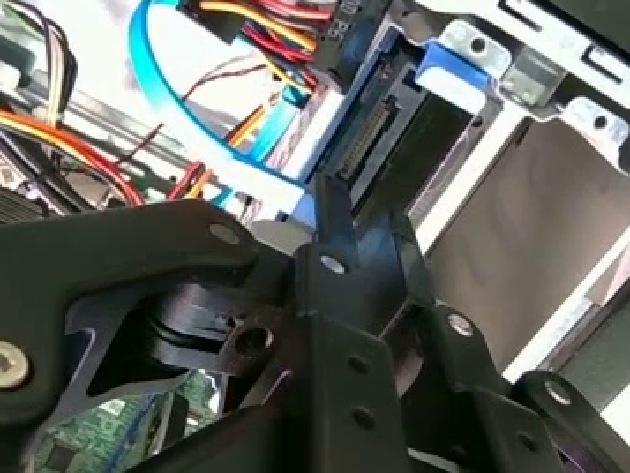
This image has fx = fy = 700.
Tell me whether the point at [532, 357] is closer to the camera than the point at [475, 27]. Answer yes or no.
No

please estimate depth for the point at [80, 376]
Roughly is fine.
The depth at the point at [80, 376] is 9 centimetres.

Give the depth of the disk at [396, 126] relative to the camera. Roughly is fine.
Relative to the camera, the disk at [396, 126] sits at a depth of 18 centimetres.

Which is more close to camera, the point at [13, 279] or the point at [616, 217]?
Of the point at [13, 279] and the point at [616, 217], the camera is closer to the point at [13, 279].

distance from camera to the point at [445, 119]? Roughly is fine.
The range from the camera to the point at [445, 119] is 18 centimetres.

